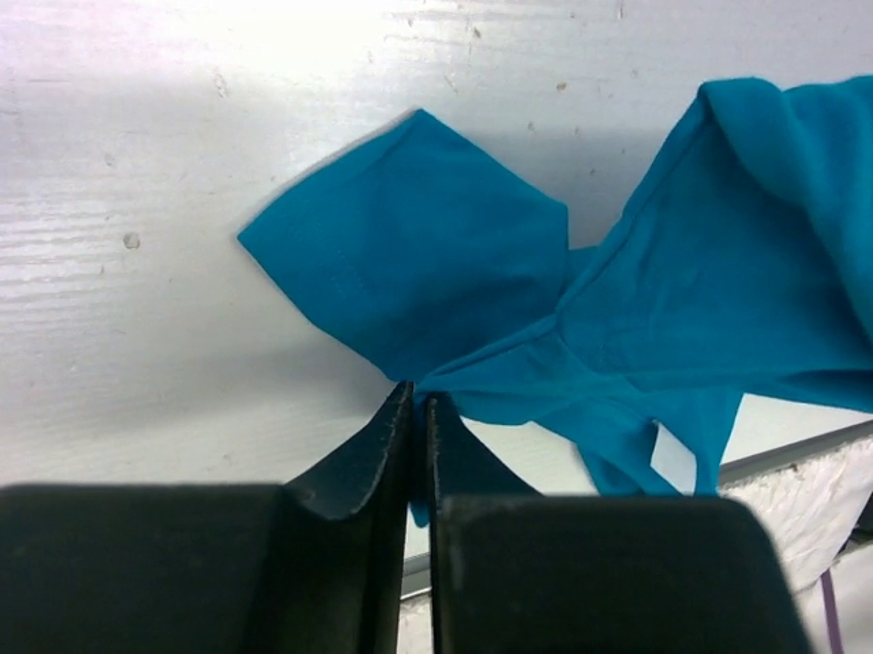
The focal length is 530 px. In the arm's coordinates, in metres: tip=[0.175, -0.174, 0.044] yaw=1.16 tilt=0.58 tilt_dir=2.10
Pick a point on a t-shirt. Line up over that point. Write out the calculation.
T-shirt: at (409, 259)
Where the gripper would land: (380, 366)
Error right in the picture ≈ 0.010 m
Error up in the picture ≈ 0.037 m
Picture right, in the arm's axes = (cos(yaw), sin(yaw)) = (cos(1.16), sin(1.16)) = (0.399, 0.917)
Picture up, in the arm's axes = (-sin(yaw), cos(yaw)) = (-0.917, 0.399)
Move = error right × picture right + error up × picture up = 0.010 × (0.399, 0.917) + 0.037 × (-0.917, 0.399) = (-0.030, 0.024) m
New position = tip + move = (0.175, -0.174) + (-0.030, 0.024) = (0.145, -0.150) m
Length of the move = √((-0.030)² + 0.024²) = 0.038 m
Lined up before the move (within 0.02 m)? 0.038 ≥ 0.02, so no
